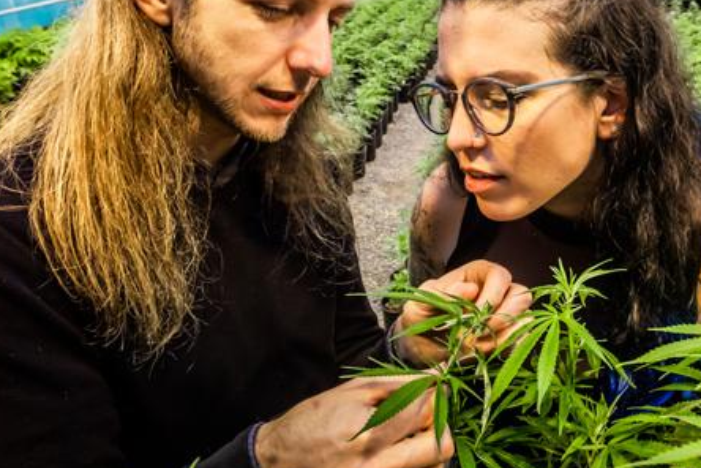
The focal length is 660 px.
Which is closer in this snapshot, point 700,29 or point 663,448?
point 663,448

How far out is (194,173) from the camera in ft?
3.50

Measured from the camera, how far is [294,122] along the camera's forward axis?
49.1 inches

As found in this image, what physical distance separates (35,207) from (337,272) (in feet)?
1.69

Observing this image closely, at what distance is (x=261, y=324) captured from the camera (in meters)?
1.11

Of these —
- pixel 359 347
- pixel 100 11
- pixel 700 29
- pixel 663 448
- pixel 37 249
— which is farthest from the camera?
pixel 700 29

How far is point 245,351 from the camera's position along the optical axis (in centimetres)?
108

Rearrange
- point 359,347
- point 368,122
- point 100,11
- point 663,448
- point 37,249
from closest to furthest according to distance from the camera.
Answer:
point 663,448 → point 37,249 → point 100,11 → point 359,347 → point 368,122

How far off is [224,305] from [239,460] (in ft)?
1.09

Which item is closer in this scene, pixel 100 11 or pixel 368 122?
pixel 100 11

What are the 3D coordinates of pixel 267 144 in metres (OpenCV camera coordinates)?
(-0.14, -0.16, 1.19)

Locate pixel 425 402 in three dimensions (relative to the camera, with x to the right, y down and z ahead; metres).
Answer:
(0.08, 0.18, 0.72)

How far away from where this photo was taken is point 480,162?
3.98 ft

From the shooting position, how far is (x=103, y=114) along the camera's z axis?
992mm

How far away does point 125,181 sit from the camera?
99 centimetres

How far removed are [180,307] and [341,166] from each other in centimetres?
61

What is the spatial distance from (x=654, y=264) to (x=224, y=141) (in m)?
0.83

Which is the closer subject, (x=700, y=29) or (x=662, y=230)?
(x=662, y=230)

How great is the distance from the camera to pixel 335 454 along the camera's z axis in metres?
0.70

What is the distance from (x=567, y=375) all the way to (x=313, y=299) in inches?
23.7

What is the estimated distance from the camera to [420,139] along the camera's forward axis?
6.07 m

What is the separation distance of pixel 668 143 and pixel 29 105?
115 centimetres

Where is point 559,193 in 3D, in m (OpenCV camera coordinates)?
(0.44, -0.09, 1.35)
